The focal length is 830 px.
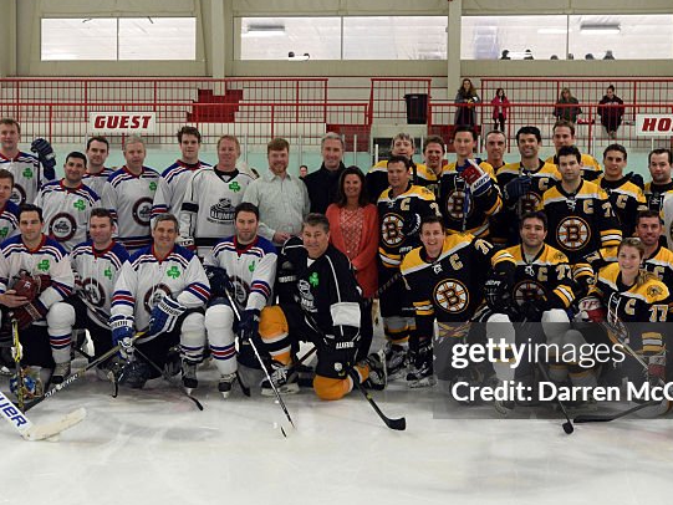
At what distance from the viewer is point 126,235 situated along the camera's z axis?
547 centimetres

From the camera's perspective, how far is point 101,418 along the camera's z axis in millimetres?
4156

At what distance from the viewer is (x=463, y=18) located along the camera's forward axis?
1633 cm

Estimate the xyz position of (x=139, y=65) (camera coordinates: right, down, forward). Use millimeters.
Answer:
(-4019, -3825, 16675)

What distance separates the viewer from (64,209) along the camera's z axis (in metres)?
5.23

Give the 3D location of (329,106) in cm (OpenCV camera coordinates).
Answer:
(-14, -267, 1502)

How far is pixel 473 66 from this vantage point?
1625 cm

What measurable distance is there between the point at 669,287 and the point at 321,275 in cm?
191

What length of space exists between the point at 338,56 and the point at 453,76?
2.37 m

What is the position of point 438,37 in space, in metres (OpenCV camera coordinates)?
(2.02, -4.27, 16.42)

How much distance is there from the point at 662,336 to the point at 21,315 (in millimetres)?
3456

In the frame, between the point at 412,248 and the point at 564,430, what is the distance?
1405 millimetres

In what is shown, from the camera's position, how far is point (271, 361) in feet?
15.1

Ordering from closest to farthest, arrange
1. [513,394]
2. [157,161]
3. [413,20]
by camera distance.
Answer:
[513,394] < [157,161] < [413,20]

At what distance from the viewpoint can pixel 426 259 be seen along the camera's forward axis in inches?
187

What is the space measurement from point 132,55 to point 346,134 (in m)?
6.43

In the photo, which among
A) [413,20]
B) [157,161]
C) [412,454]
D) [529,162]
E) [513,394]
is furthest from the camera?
[413,20]

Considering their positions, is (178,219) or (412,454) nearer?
(412,454)

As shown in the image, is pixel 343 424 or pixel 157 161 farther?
pixel 157 161

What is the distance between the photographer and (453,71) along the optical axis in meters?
16.1

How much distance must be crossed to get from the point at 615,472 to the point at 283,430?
150cm

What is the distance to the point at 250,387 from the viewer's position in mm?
4674

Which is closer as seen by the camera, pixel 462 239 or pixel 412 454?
pixel 412 454
